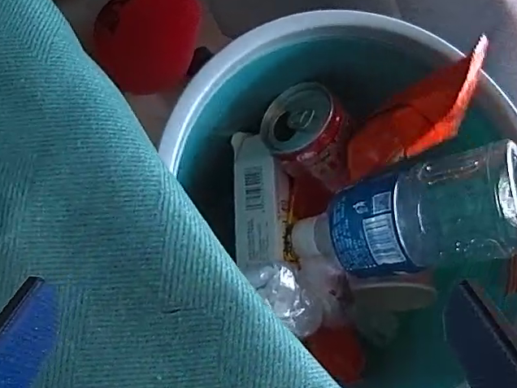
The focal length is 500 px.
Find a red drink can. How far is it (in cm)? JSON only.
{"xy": [304, 131], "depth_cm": 30.9}
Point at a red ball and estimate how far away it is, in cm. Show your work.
Position in the image: (149, 21)
Edges: (94, 26), (195, 43)
Apparent size = sqrt((195 - 94)^2 + (43 - 26)^2) = 102 px
True size ≈ 13.3 cm
Distance = focal length * true size / apparent size = 500 * 13.3 / 102 = 65.2 cm
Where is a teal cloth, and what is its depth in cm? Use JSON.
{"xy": [117, 208], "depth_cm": 16.5}
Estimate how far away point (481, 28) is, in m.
0.323
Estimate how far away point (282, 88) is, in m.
0.326
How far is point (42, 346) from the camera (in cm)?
10.3
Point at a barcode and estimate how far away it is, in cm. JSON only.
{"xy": [255, 192], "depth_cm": 33.8}
